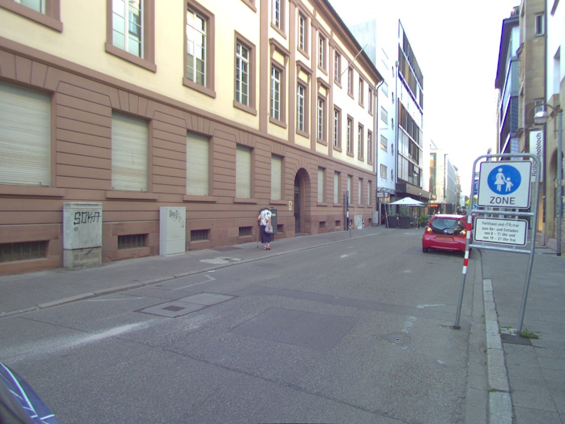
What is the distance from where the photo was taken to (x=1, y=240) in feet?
24.4

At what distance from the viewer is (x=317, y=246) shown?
15.3 meters

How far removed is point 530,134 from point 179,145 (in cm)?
1474

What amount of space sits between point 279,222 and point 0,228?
11219 mm

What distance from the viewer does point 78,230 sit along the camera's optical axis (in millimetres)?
8458

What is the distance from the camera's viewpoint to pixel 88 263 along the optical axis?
8.72 metres

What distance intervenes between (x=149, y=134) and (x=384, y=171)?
98.3ft

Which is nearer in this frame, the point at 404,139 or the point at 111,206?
the point at 111,206

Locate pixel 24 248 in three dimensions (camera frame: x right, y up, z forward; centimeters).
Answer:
(-561, -78, 797)

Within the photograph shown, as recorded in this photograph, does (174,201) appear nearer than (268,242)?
Yes

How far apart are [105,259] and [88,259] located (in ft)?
2.20

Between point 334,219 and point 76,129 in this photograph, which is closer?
point 76,129

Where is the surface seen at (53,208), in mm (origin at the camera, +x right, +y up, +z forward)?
(-5241, 76, 8332)

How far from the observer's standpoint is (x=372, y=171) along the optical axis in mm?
32039

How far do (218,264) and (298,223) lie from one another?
36.0 feet

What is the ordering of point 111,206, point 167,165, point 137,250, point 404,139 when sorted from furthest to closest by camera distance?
1. point 404,139
2. point 167,165
3. point 137,250
4. point 111,206

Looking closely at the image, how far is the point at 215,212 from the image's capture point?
43.3ft

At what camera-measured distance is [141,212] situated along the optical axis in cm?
1043

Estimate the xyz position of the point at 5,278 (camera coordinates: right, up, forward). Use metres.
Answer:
(-5.56, -1.29, 7.34)

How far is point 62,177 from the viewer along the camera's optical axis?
28.0 feet

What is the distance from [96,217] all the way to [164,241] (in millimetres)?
2297

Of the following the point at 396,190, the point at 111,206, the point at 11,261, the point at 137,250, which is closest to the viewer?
the point at 11,261

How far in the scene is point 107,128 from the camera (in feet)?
31.1
